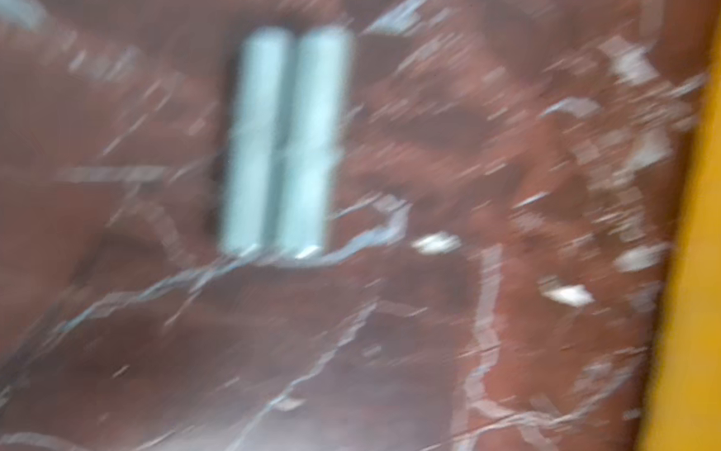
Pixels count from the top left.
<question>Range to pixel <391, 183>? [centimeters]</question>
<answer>Close to 15.4 cm.</answer>
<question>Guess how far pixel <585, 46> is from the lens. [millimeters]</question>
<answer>Close to 182 mm.</answer>
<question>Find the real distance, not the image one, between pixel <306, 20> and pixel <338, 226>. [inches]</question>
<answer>About 1.9 in apart.</answer>
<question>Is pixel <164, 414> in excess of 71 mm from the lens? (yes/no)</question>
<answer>yes</answer>
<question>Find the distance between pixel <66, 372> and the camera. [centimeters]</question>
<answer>The camera is 11.8 cm from pixel <66, 372>.</answer>
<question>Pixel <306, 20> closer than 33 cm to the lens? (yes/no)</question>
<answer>yes</answer>
